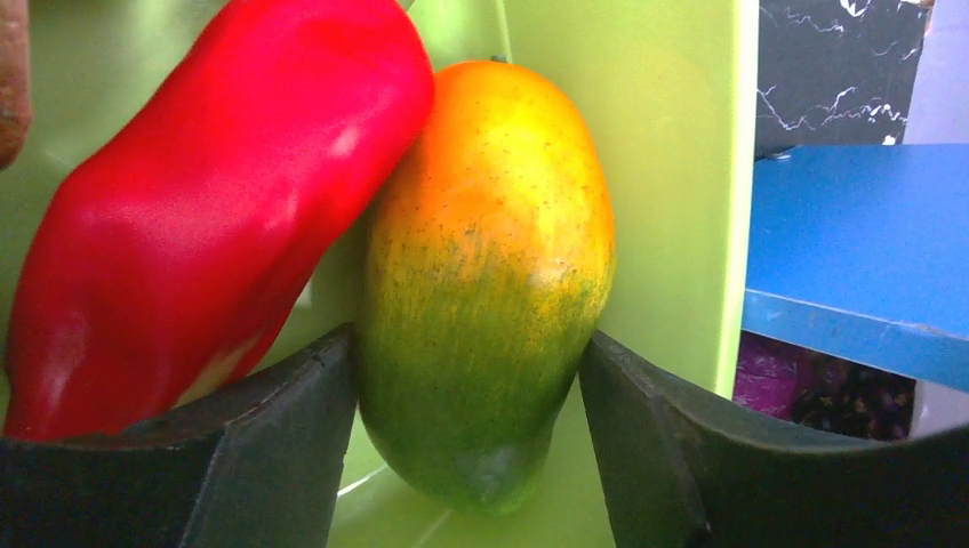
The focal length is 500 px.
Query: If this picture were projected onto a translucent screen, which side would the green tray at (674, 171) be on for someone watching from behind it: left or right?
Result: left
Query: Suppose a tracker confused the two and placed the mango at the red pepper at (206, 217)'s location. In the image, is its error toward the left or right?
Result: left
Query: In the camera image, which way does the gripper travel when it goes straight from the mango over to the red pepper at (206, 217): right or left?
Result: left
